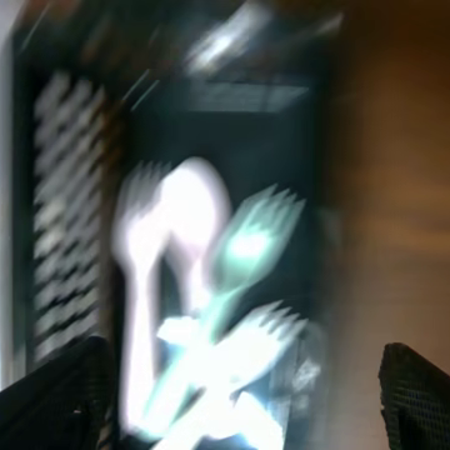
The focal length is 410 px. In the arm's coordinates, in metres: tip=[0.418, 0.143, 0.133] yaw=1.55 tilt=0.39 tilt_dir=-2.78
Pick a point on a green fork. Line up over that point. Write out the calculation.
Green fork: at (249, 251)
Going straight down, the gripper lands at: (283, 267)
Error right in the image ≈ -0.019 m
Error up in the image ≈ 0.009 m
Image right, in the arm's axes = (cos(yaw), sin(yaw)) = (cos(1.55), sin(1.55)) = (0.021, 1.000)
Image up, in the arm's axes = (-sin(yaw), cos(yaw)) = (-1.000, 0.021)
Move = error right × image right + error up × image up = -0.019 × (0.021, 1.000) + 0.009 × (-1.000, 0.021) = (-0.009, -0.019) m
Target = tip + move = (0.418, 0.143) + (-0.009, -0.019) = (0.409, 0.124) m
Distance to move = √((-0.009)² + (-0.019)²) = 0.021 m
Already lined up (within 0.02 m)? 0.021 ≥ 0.02, so no
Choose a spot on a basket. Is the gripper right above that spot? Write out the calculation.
Basket: at (55, 225)
Going straight down, the gripper lands at: (283, 267)
Error right in the image ≈ -0.103 m
Error up in the image ≈ 0.027 m
Image right, in the arm's axes = (cos(yaw), sin(yaw)) = (cos(1.55), sin(1.55)) = (0.021, 1.000)
Image up, in the arm's axes = (-sin(yaw), cos(yaw)) = (-1.000, 0.021)
Move = error right × image right + error up × image up = -0.103 × (0.021, 1.000) + 0.027 × (-1.000, 0.021) = (-0.029, -0.102) m
Target = tip + move = (0.418, 0.143) + (-0.029, -0.102) = (0.389, 0.041) m
Distance to move = √((-0.029)² + (-0.102)²) = 0.106 m
Lined up (within 0.02 m)? 0.106 ≥ 0.02, so no
